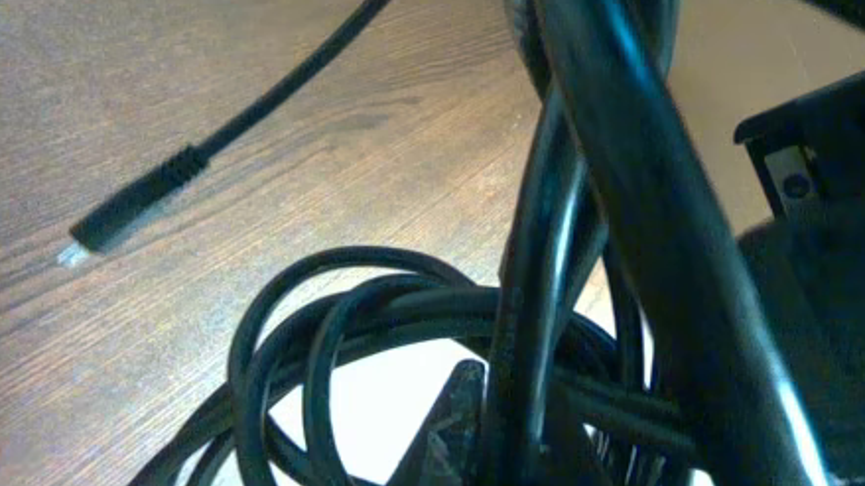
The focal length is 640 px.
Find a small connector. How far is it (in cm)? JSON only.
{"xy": [101, 231], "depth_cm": 32.0}
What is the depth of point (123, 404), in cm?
30.3
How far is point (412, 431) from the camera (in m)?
0.41
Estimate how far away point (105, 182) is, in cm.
32.8
